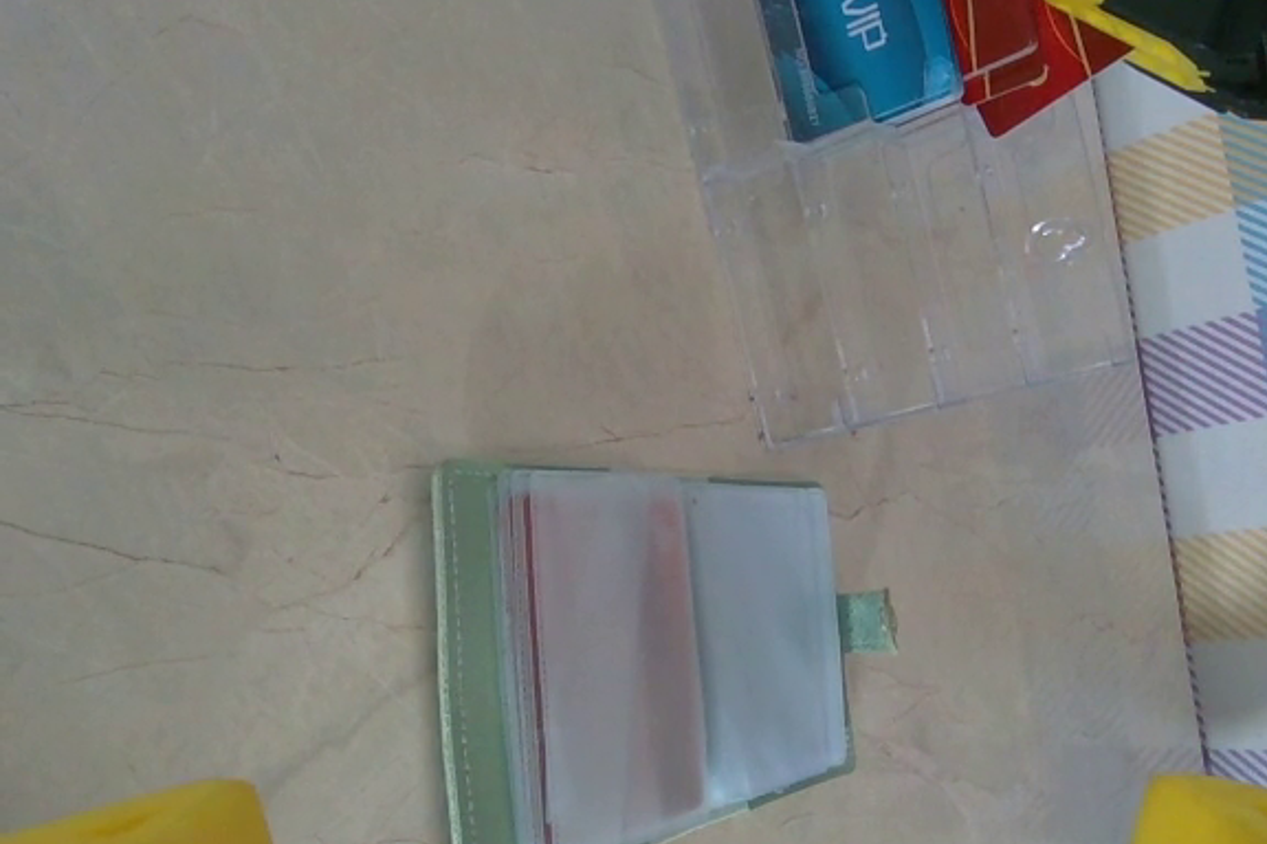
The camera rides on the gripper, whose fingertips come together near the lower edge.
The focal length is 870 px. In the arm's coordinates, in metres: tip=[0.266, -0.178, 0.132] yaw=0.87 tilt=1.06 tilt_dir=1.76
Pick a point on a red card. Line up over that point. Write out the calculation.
Red card: at (990, 5)
Going straight down, the gripper lands at: (253, 796)
Gap right in the image: about 0.149 m
Gap up in the image: about 0.233 m
Image right, in the arm's axes = (cos(yaw), sin(yaw)) = (cos(0.87), sin(0.87)) = (0.645, 0.764)
Image up, in the arm's axes = (-sin(yaw), cos(yaw)) = (-0.764, 0.645)
Move = gap right * image right + gap up * image up = 0.149 * (0.645, 0.764) + 0.233 * (-0.764, 0.645) = (-0.082, 0.264) m
New position = tip + move = (0.266, -0.178) + (-0.082, 0.264) = (0.184, 0.086) m
Distance to move = sqrt((-0.082)^2 + 0.264^2) = 0.276 m
Lined up already (within 0.02 m)? 0.276 >= 0.02, so no
